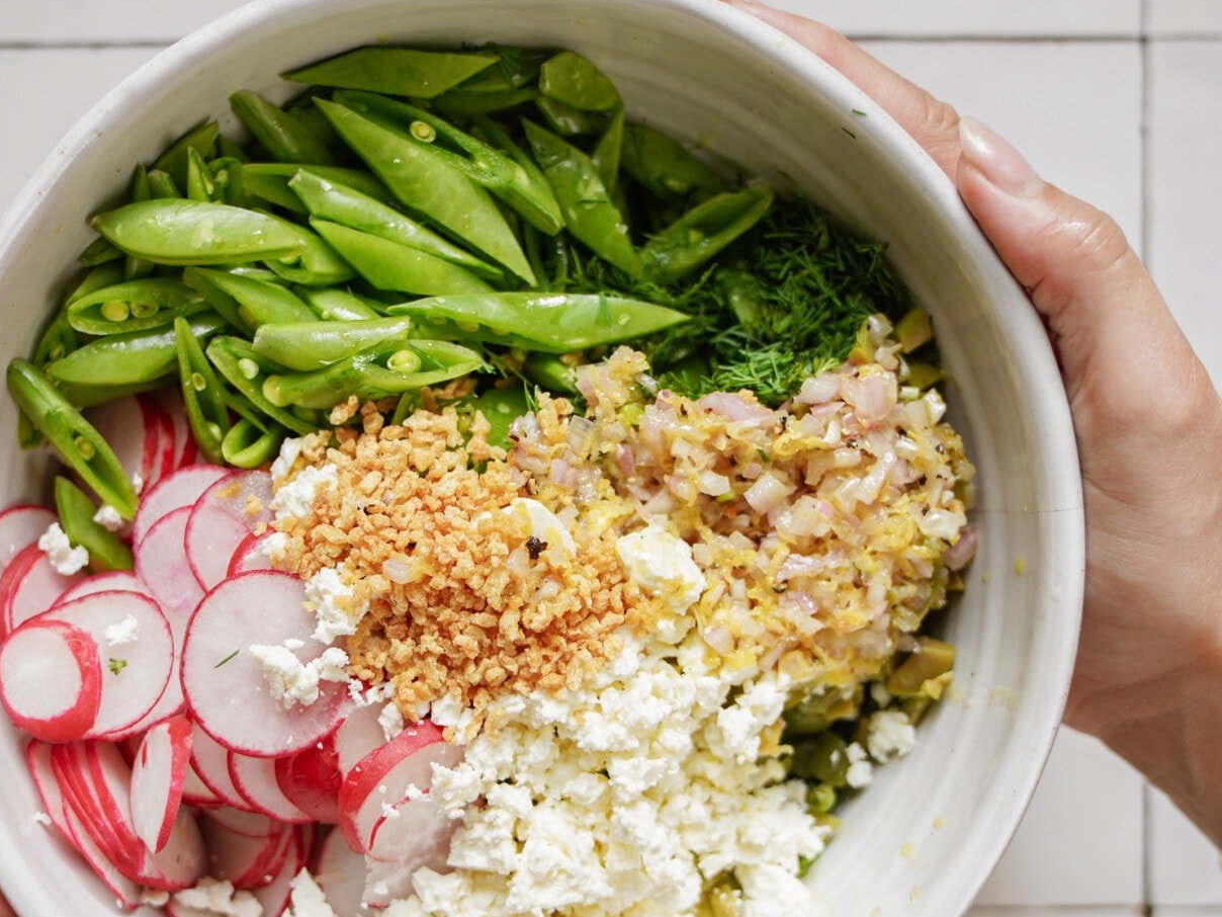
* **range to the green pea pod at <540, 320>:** 42.8 cm.
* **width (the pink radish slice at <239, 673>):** 3.5 cm.
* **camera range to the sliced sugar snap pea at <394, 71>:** 42.2 cm.
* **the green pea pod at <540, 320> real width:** 1.3 cm.
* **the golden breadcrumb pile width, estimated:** 7.6 cm.
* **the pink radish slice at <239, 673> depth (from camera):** 42.3 cm.
